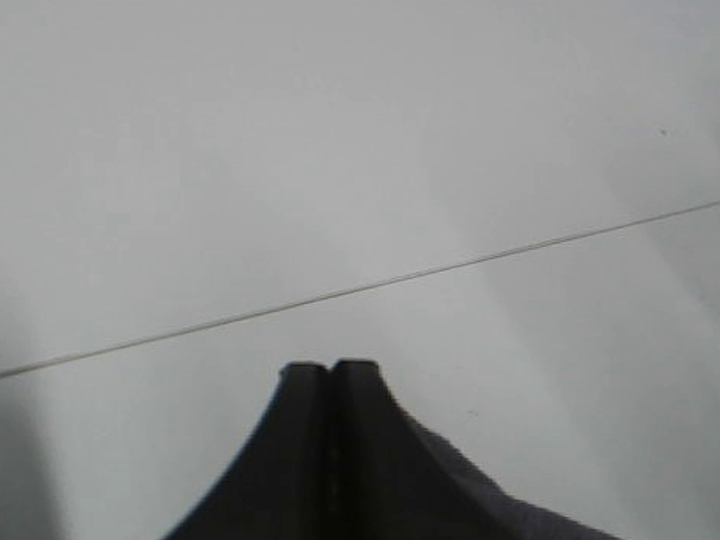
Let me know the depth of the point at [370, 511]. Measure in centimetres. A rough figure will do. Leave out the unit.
8
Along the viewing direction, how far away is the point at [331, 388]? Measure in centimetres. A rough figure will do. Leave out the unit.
11
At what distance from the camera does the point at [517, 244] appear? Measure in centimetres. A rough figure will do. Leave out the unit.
68
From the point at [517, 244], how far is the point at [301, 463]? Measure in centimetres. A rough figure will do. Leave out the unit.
61
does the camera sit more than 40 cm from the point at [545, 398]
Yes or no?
yes
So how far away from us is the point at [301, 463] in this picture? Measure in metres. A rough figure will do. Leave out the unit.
0.09
